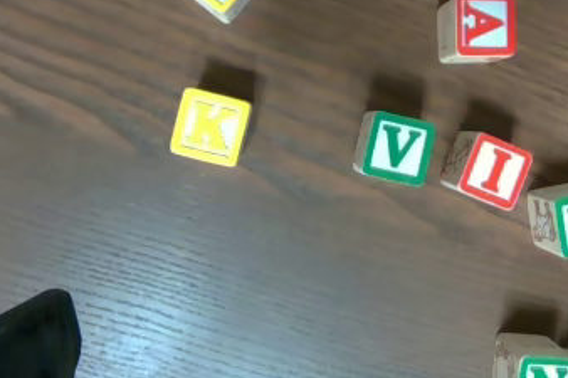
Do you know how wide the red-faced cube seen at (488,165) is in cm? Roughly is fine.
Answer: 4 centimeters.
Depth of the red-faced cube seen at (488,165) from the viewer in cm? Roughly is fine.
Answer: 26 centimeters.
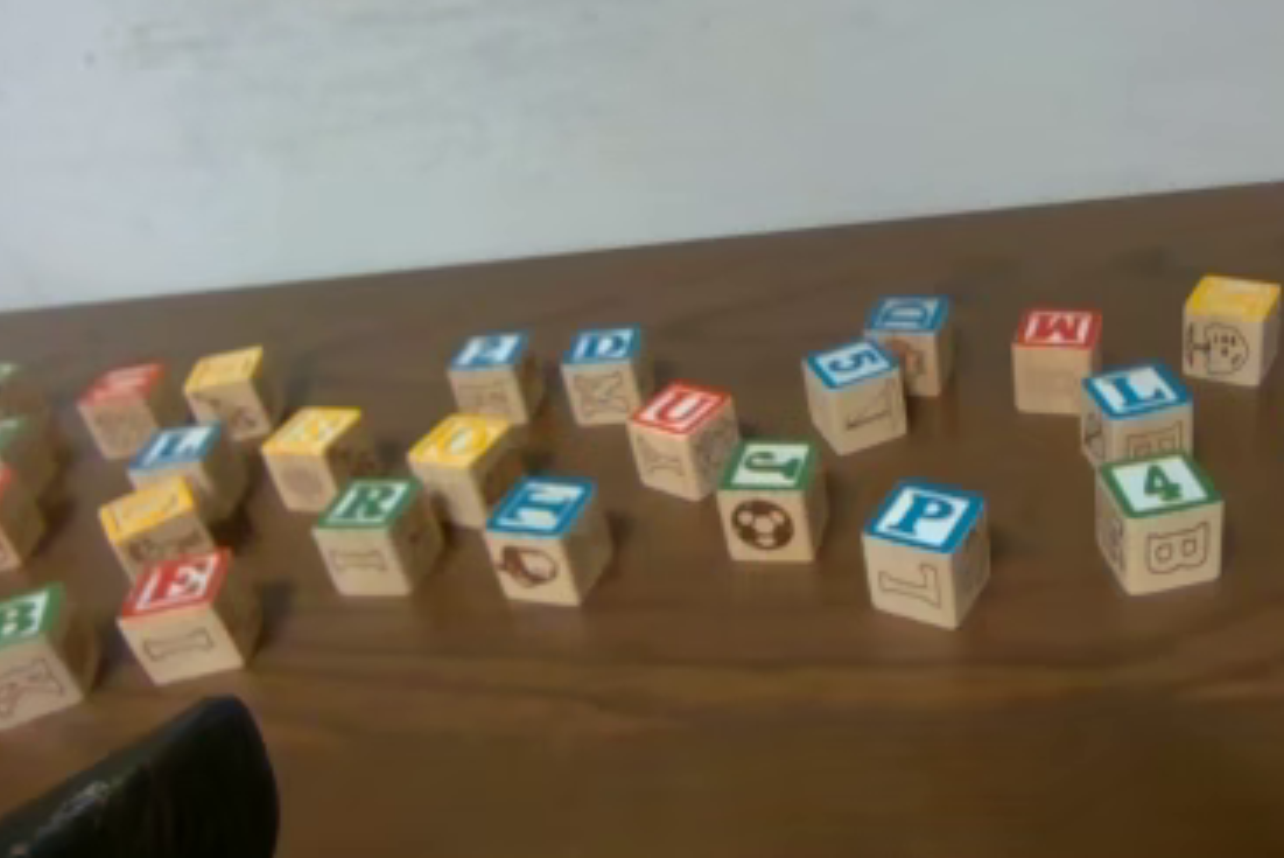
Do you know how wide the yellow-faced cube seen at (1229,323) is in cm? Roughly is fine.
Answer: 3 centimeters.
Depth of the red-faced cube seen at (687,421) from the viewer in cm? Roughly is fine.
Answer: 42 centimeters.
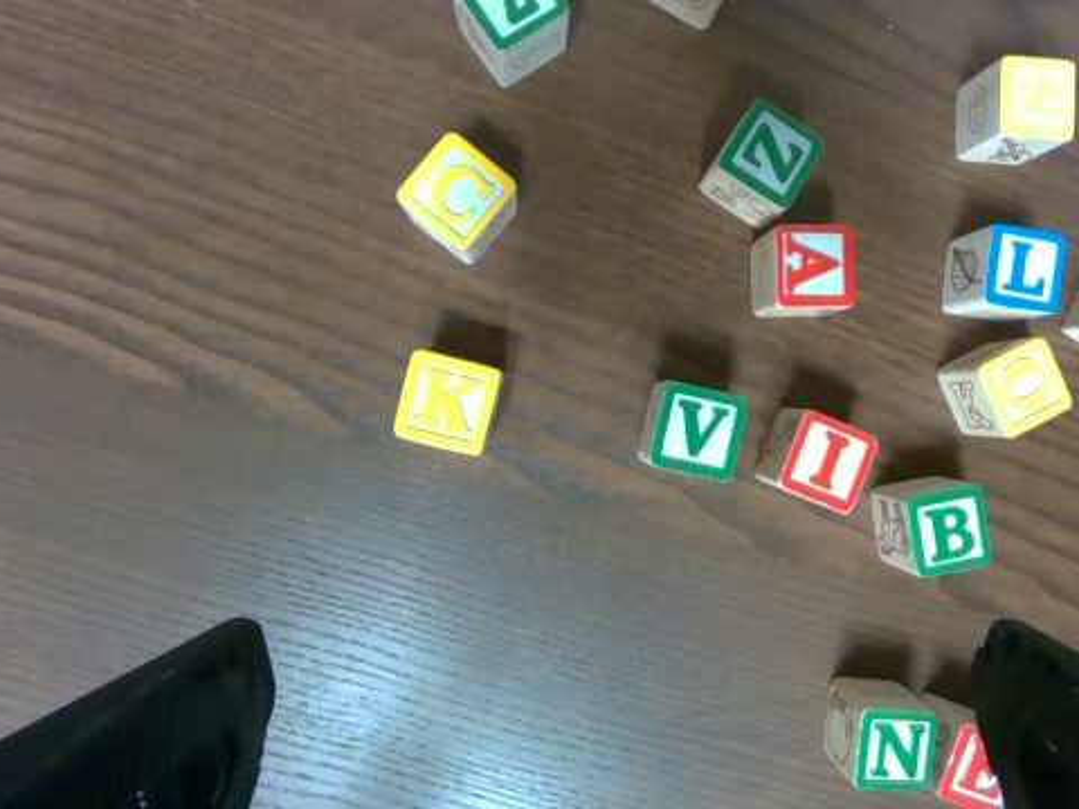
Depth of the red-faced cube seen at (803,255) from the viewer in cm? Roughly is fine.
Answer: 26 centimeters.
